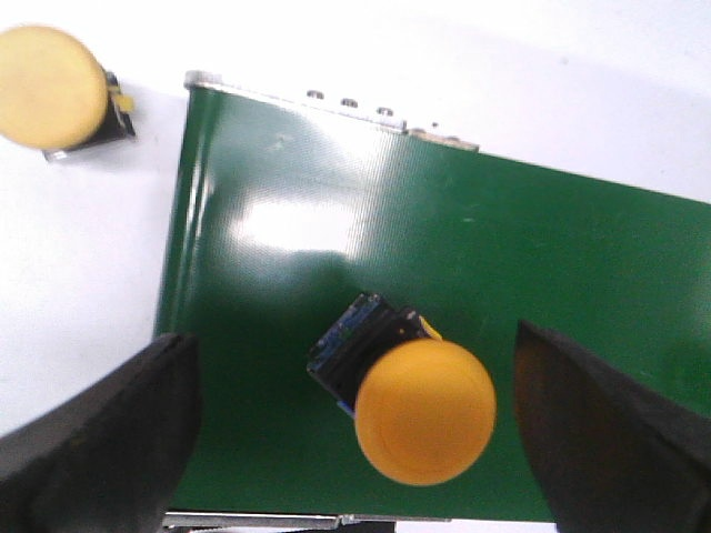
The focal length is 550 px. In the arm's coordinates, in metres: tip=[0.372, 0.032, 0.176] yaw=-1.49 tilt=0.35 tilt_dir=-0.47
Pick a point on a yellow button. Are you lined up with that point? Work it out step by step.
Yellow button: at (413, 402)
Going straight down, the gripper lands at: (302, 314)
Offset right in the picture ≈ 0.018 m
Offset up in the picture ≈ -0.006 m
Picture right, in the arm's axes = (cos(yaw), sin(yaw)) = (cos(-1.49), sin(-1.49)) = (0.081, -0.997)
Picture up, in the arm's axes = (-sin(yaw), cos(yaw)) = (0.997, 0.081)
Move = offset right · picture right + offset up · picture up = 0.018 · (0.081, -0.997) + (-0.006) · (0.997, 0.081) = (-0.005, -0.018) m
Goal = tip + move = (0.372, 0.032) + (-0.005, -0.018) = (0.367, 0.014) m
Length of the move = √((-0.005)² + (-0.018)²) = 0.019 m
Lined up (within 0.02 m)? 0.019 < 0.02, so yes
